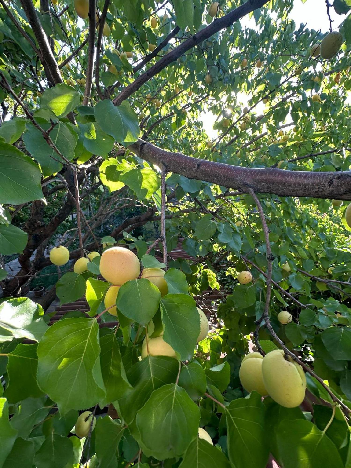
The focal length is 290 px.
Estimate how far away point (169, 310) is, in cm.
23.3
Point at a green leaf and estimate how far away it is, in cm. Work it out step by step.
Position in the image: (71, 364)
Endpoints: (69, 318), (73, 408)
Apparent size = sqrt((73 - 69)^2 + (408 - 318)^2) = 90 px
Real size ≈ 6.5 cm
Distance = focal length * real size / apparent size = 290 * 6.5 / 90 = 20.9 cm
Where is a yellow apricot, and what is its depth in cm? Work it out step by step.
Position in the image: (283, 379)
Endpoints: (270, 351), (297, 405)
Apparent size = sqrt((297 - 270)^2 + (405 - 351)^2) = 60 px
Real size ≈ 5.5 cm
Distance = focal length * real size / apparent size = 290 * 5.5 / 60 = 26.6 cm
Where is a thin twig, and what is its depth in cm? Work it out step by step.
Position in the image: (163, 214)
Endpoints: (163, 167), (166, 269)
Apparent size = sqrt((166 - 163)^2 + (269 - 167)^2) = 102 px
Real size ≈ 10.6 cm
Distance = focal length * real size / apparent size = 290 * 10.6 / 102 = 30.1 cm
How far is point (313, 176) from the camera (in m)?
0.288
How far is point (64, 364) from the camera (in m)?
0.211
